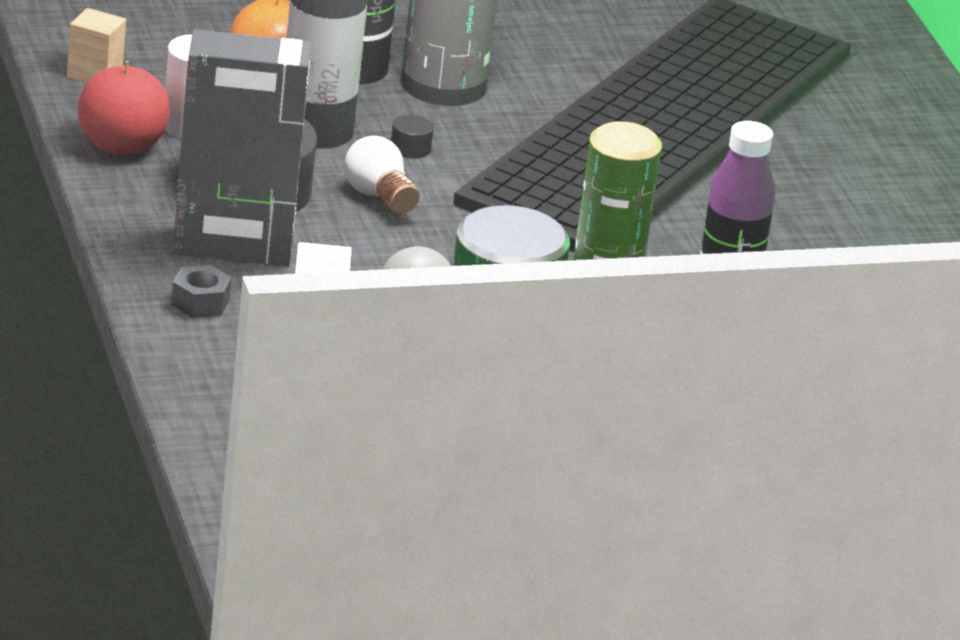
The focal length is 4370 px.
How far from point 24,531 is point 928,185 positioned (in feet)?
3.312

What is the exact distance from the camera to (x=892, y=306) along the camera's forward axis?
9.246 ft

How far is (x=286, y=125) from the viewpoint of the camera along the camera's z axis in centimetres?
320.1

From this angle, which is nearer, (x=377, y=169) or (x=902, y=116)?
(x=377, y=169)

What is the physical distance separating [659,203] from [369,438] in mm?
674

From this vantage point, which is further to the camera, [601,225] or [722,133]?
[722,133]

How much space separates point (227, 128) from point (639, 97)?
44.2 cm

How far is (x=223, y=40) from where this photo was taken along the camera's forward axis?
3195 millimetres

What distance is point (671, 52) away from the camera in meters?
3.586

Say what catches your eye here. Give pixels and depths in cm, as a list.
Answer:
- can [618, 192]: 320.6 cm
- keyboard [669, 98]: 351.7 cm

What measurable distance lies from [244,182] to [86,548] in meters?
0.920

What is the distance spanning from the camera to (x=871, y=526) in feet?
9.553

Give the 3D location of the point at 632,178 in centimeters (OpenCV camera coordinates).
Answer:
(11.2, -10.4, 320.0)

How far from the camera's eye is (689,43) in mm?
3609

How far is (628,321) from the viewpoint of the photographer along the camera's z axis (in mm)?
2770

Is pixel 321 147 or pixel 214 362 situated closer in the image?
pixel 214 362

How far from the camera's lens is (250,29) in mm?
3464

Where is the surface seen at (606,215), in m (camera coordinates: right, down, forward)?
(0.093, -0.077, 3.217)
